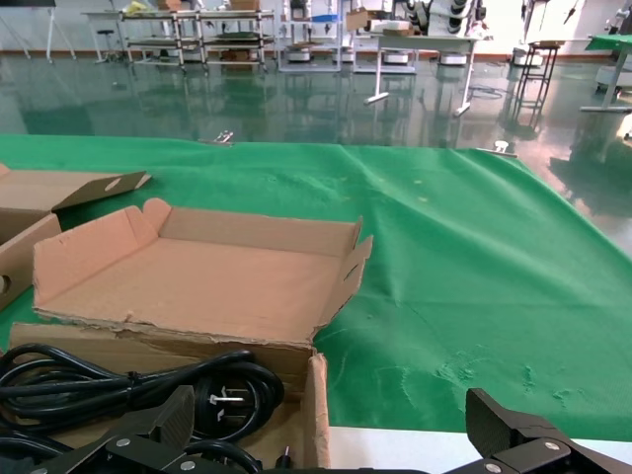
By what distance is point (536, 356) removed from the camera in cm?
30.2

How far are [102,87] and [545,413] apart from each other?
4914 mm

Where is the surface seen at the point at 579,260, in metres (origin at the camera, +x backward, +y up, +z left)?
(-0.409, -0.023, -0.279)

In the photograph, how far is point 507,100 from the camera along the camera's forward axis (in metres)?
3.40

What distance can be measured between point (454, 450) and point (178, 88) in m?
4.46

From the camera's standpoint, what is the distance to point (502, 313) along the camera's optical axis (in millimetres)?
343

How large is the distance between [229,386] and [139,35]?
598.7 centimetres

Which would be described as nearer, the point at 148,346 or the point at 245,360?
the point at 245,360

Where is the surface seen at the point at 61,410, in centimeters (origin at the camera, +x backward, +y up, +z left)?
(-24.5, -11.0, 16.5)

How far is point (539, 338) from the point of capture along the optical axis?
1.043 ft

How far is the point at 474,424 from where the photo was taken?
139mm

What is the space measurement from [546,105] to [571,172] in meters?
1.37

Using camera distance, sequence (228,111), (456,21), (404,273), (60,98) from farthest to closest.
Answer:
1. (60,98)
2. (228,111)
3. (456,21)
4. (404,273)

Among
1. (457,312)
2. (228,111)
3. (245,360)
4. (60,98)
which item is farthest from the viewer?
(60,98)

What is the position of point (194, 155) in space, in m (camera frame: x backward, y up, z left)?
(-0.672, 0.145, 0.216)

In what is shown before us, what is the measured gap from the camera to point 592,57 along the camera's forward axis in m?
4.33

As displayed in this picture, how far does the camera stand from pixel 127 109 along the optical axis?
3.51m

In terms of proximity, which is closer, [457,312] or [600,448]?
[600,448]

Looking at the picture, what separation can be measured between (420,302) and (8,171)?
66.7cm

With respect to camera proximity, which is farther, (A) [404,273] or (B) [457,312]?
(A) [404,273]

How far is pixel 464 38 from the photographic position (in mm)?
2586

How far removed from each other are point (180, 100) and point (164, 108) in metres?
0.24

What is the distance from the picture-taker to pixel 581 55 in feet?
14.28
